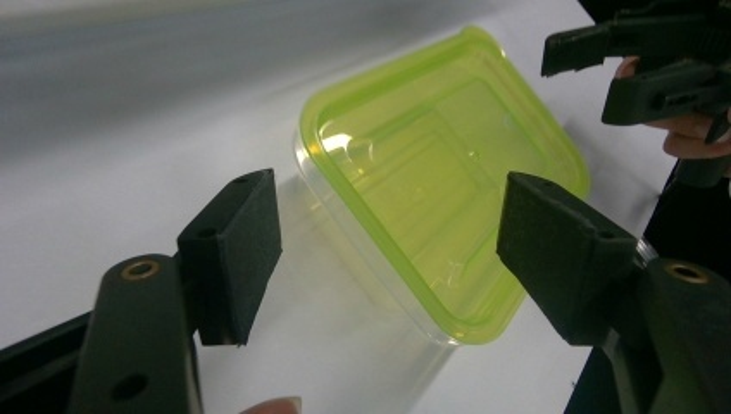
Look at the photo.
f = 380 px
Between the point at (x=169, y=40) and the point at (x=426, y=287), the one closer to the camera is the point at (x=426, y=287).
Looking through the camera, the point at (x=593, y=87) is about 389 mm away.
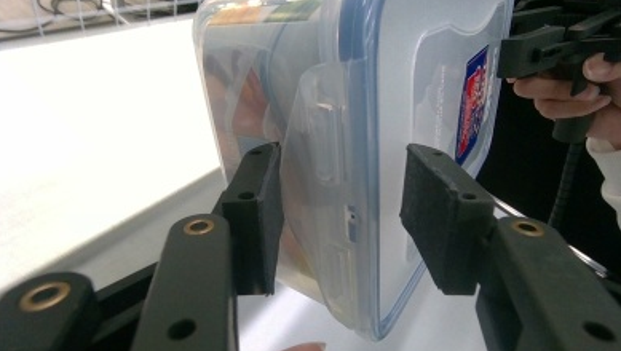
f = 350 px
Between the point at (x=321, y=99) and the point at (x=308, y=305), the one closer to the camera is the point at (x=321, y=99).
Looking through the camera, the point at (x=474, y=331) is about 412 mm away.
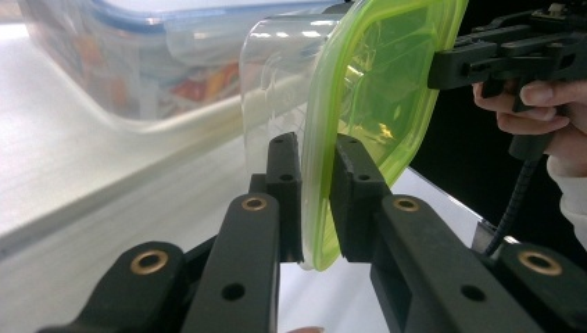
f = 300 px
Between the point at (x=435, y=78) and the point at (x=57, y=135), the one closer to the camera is the point at (x=435, y=78).
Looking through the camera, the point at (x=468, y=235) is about 520 mm away.
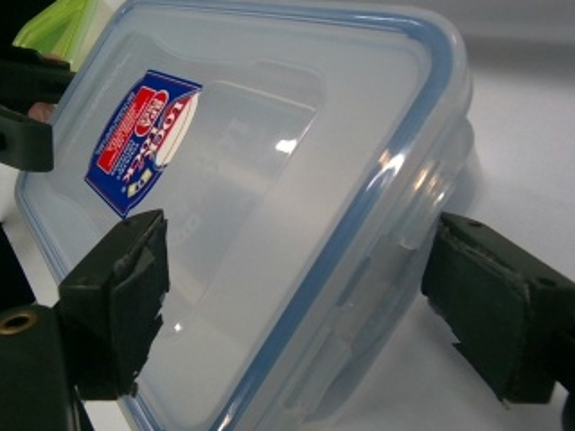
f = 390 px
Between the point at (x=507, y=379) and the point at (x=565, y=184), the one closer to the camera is the point at (x=507, y=379).
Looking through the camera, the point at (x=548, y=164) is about 133 mm away.
